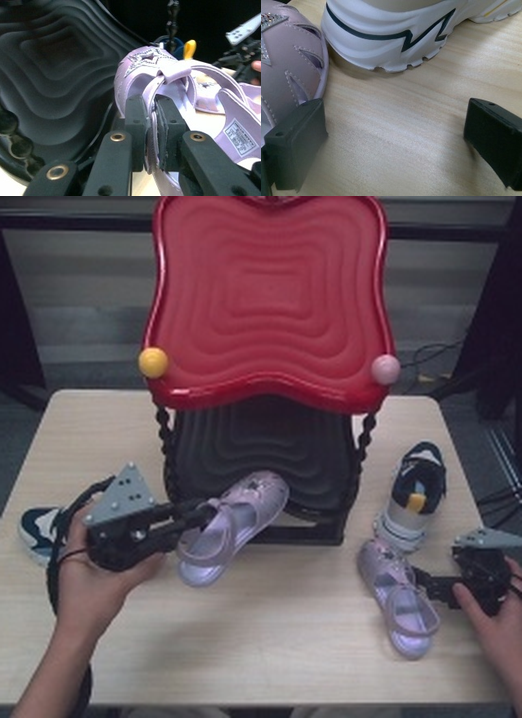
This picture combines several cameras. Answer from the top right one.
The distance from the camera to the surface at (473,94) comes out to 11.7 cm.
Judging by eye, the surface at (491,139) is 7.6 cm from the camera.
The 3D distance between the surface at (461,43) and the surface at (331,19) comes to 9.4 cm.
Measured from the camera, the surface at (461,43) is 13.6 cm away.
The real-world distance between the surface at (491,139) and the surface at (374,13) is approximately 8.0 cm.
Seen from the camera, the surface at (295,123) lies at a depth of 6.0 cm.
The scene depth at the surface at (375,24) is 9.3 cm.
